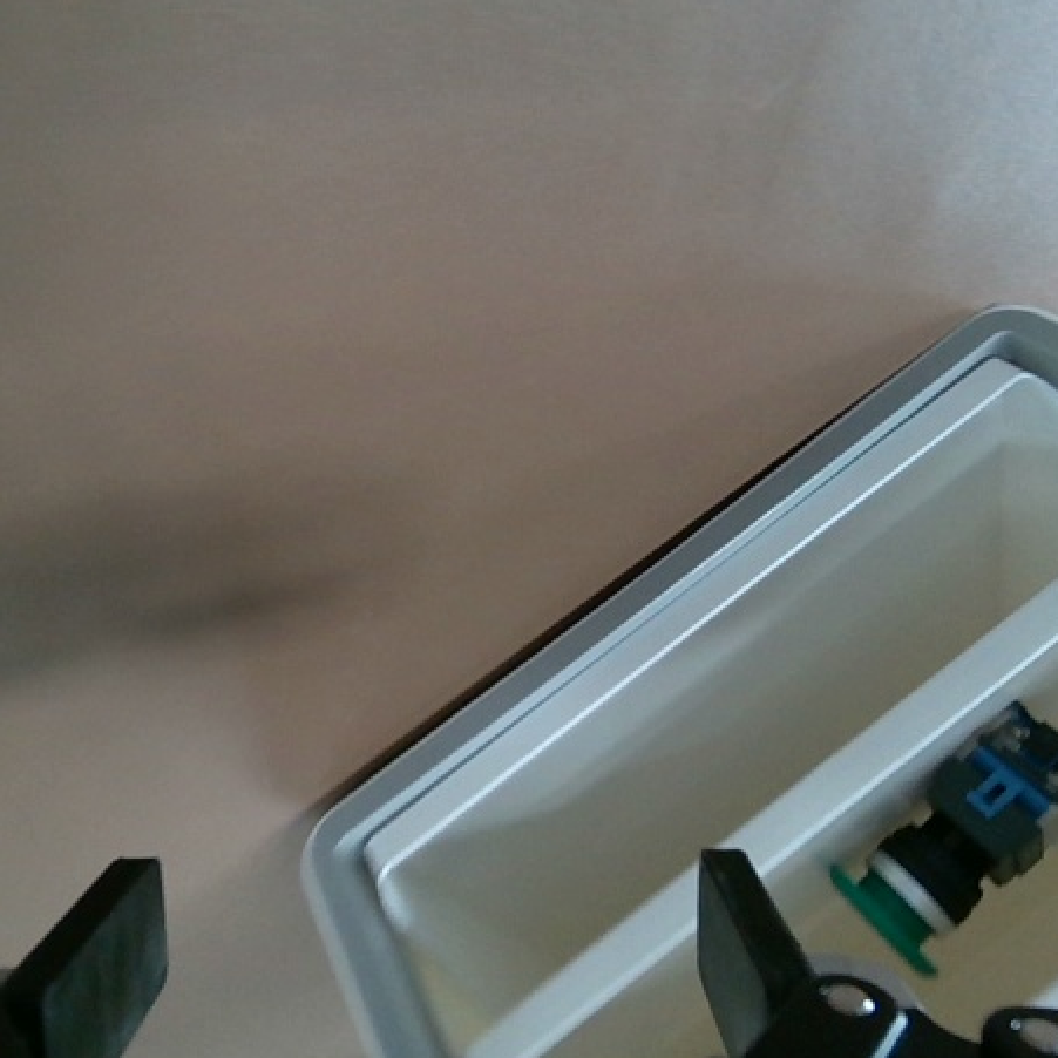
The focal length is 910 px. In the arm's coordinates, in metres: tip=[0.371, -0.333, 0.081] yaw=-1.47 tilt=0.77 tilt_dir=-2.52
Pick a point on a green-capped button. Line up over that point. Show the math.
Green-capped button: pixel (937, 862)
Spot straight below the gripper: (292, 573)
Gap right in the picture ≈ 0.145 m
Gap up in the picture ≈ -0.092 m
Picture right, in the arm's axes = (cos(yaw), sin(yaw)) = (cos(-1.47), sin(-1.47)) = (0.101, -0.995)
Picture up, in the arm's axes = (-sin(yaw), cos(yaw)) = (0.995, 0.101)
Move = gap right * picture right + gap up * picture up = 0.145 * (0.101, -0.995) + (-0.092) * (0.995, 0.101) = (-0.077, -0.154) m
Goal = tip + move = (0.371, -0.333) + (-0.077, -0.154) = (0.294, -0.487) m
Length of the move = sqrt((-0.077)^2 + (-0.154)^2) = 0.172 m
Lined up before moving (within 0.02 m)? 0.172 >= 0.02, so no
